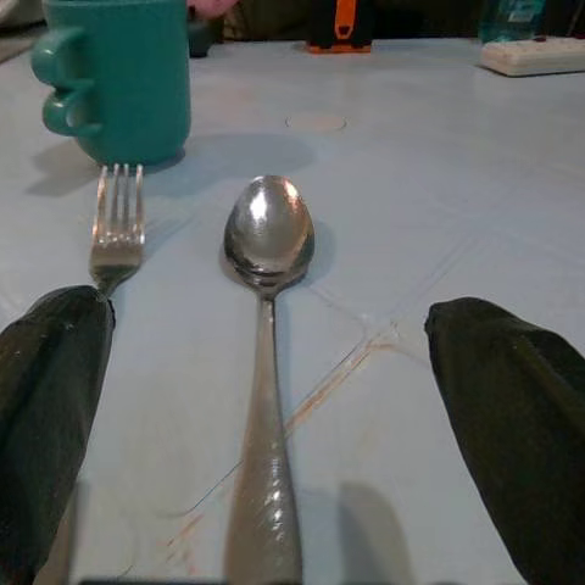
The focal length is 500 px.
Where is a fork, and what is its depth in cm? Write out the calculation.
Pixel: (118, 226)
Opposite edges: (93, 227), (144, 233)
Span in pixels = √((144 - 93)² + (233 - 227)²) = 51 px
Real span ≈ 2.5 cm
Distance from the camera = focal length · real span / span in pixels = 500 · 2.5 / 51 = 24.5 cm
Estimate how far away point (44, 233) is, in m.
0.253
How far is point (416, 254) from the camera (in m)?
0.227
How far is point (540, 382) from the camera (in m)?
0.068
